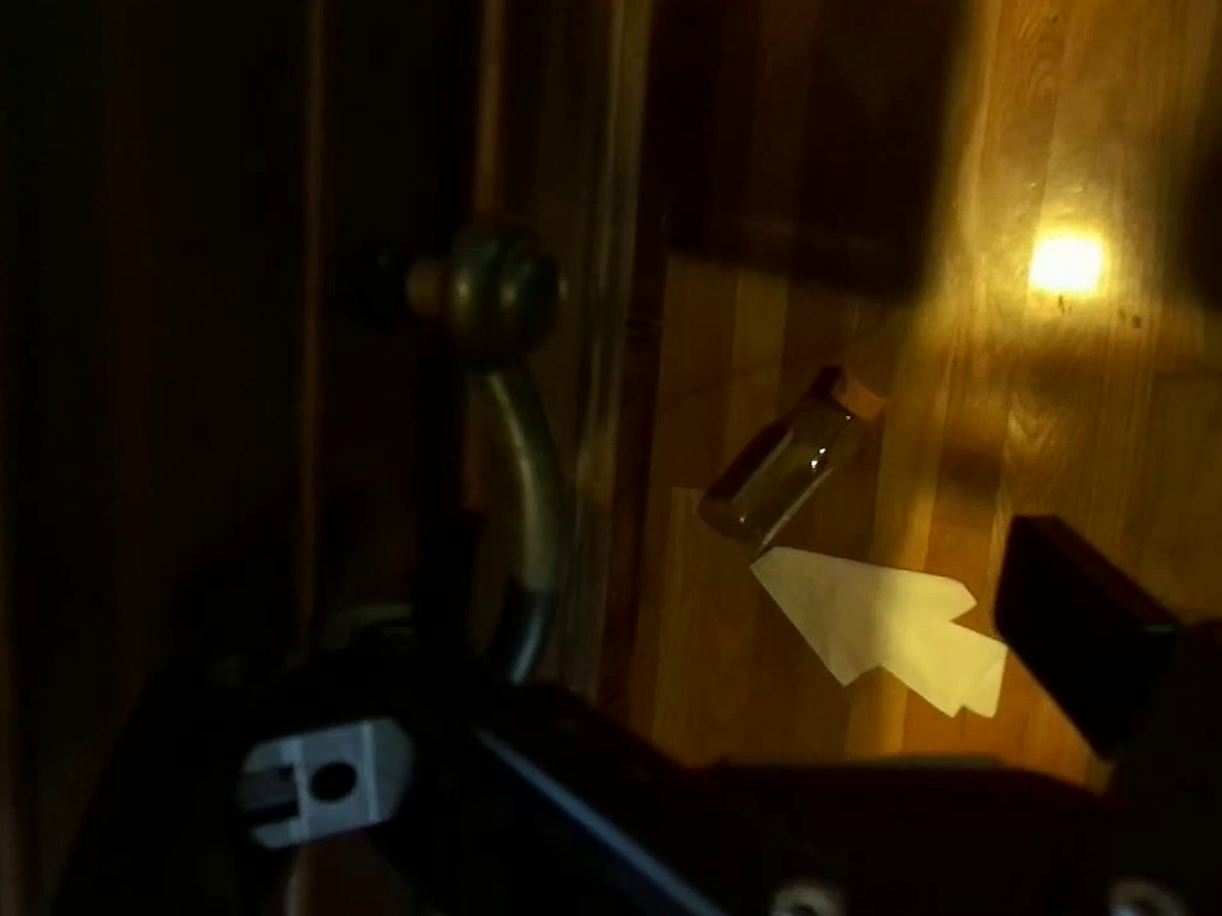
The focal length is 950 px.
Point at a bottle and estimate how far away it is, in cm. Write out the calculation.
Location: (805, 446)
Endpoints: (722, 533), (861, 384)
Apparent span = √((861 - 722)² + (533 - 384)²) = 204 px
Physical span ≈ 20.0 cm
Distance from the camera = focal length × physical span / apparent span = 950 × 20.0 / 204 = 93.1 cm
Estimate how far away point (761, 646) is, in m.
0.979
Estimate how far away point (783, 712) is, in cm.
97.7
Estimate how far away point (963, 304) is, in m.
0.846
